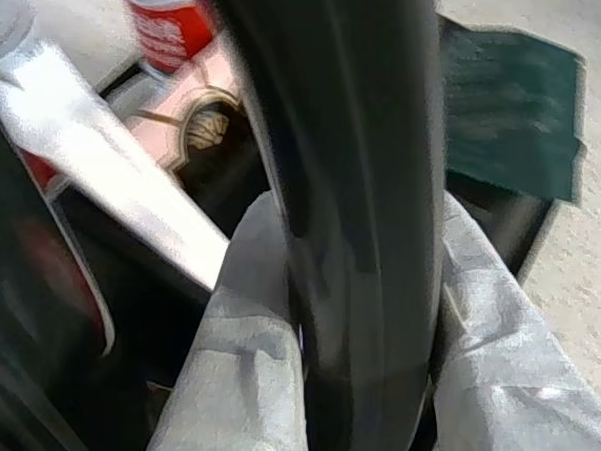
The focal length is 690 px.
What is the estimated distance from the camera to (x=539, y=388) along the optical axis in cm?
8.1

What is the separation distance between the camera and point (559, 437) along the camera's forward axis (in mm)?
74

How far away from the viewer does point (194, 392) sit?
0.084 meters

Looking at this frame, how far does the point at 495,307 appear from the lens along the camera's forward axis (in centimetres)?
9.4

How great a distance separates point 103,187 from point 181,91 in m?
0.057

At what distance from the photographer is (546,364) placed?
85 mm

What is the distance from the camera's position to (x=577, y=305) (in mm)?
271

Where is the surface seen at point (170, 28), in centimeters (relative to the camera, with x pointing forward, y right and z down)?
(25.6, -4.9, -7.3)

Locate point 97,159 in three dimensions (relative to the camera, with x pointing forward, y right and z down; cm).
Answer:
(17.9, -5.4, -1.7)

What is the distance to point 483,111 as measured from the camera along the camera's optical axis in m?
0.236

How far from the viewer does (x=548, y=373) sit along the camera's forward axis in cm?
8.3

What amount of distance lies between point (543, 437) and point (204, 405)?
3.9 centimetres

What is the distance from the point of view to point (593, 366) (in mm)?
253

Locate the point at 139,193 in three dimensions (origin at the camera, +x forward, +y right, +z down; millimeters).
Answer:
(183, -43, -8)
